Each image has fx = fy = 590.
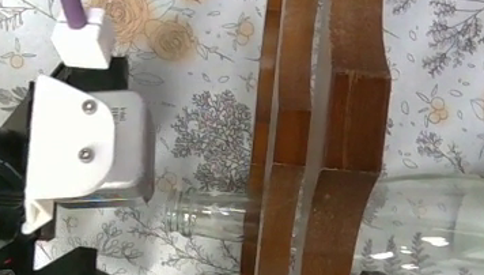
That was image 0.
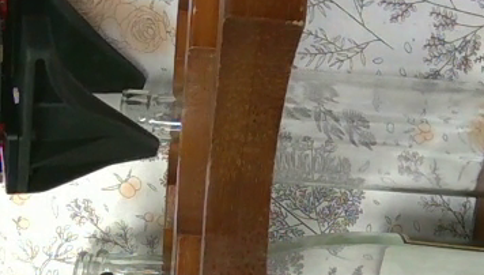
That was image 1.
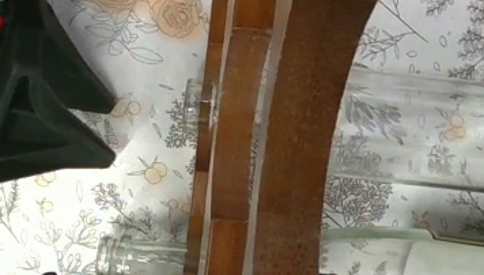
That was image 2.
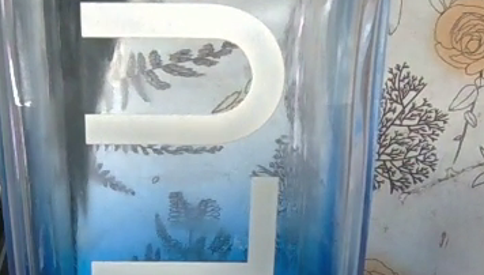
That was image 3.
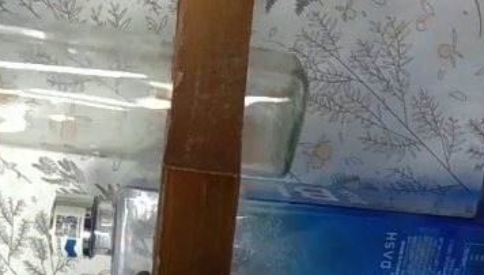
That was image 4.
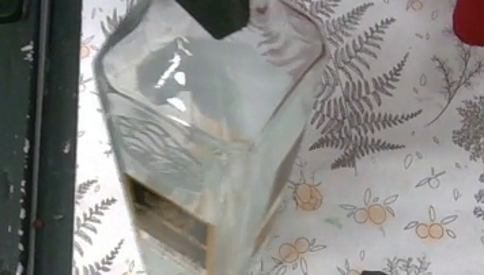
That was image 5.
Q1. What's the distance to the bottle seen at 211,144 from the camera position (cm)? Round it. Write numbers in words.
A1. nineteen centimetres

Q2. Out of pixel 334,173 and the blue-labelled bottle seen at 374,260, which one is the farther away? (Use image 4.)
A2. pixel 334,173

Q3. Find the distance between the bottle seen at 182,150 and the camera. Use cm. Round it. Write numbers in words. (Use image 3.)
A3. nine centimetres

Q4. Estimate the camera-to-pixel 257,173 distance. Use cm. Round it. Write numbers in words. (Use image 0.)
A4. forty centimetres

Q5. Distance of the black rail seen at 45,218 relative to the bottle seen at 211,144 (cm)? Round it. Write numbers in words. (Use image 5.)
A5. twenty-three centimetres

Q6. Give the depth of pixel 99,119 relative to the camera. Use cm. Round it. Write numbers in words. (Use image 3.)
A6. nine centimetres

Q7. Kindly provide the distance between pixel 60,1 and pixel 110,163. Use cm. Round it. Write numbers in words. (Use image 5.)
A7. fourteen centimetres

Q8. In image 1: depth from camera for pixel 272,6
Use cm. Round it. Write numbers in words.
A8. twelve centimetres

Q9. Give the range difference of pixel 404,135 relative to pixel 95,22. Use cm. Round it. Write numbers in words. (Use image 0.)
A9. twenty centimetres

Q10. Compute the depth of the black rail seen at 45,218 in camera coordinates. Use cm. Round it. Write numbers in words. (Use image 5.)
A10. thirty-nine centimetres

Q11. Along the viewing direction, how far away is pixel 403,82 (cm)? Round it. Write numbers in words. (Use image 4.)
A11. thirty-nine centimetres

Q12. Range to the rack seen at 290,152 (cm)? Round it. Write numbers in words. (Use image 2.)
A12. thirteen centimetres

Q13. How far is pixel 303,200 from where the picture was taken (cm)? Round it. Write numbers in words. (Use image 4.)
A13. thirty-one centimetres

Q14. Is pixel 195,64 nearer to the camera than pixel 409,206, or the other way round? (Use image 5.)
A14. pixel 195,64

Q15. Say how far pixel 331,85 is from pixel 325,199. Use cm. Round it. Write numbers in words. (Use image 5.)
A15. eight centimetres

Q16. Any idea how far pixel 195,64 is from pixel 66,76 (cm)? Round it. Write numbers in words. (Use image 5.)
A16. twenty-seven centimetres

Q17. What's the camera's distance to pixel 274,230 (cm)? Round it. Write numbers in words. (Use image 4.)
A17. thirty centimetres

